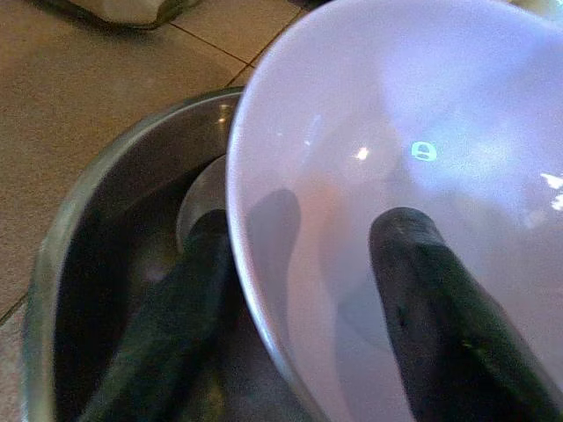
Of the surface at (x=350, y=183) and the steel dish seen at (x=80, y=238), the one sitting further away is the surface at (x=350, y=183).
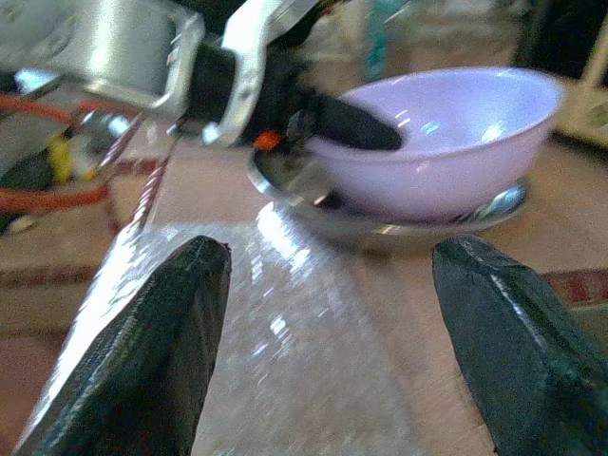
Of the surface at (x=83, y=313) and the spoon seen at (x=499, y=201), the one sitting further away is the spoon seen at (x=499, y=201).
